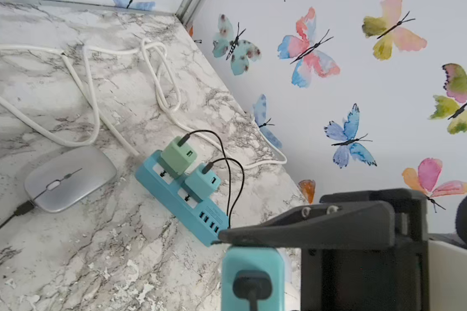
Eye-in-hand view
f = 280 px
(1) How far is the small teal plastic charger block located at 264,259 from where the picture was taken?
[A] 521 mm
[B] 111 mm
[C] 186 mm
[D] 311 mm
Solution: [B] 111 mm
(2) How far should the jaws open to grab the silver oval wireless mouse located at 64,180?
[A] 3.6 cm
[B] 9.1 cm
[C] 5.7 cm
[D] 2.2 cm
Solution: [C] 5.7 cm
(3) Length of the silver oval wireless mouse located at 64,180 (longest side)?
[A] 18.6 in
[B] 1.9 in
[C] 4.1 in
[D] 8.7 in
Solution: [C] 4.1 in
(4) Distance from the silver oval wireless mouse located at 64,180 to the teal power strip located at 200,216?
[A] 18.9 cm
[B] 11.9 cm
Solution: [A] 18.9 cm
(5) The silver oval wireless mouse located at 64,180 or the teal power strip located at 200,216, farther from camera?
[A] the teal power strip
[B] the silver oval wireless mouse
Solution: [A] the teal power strip
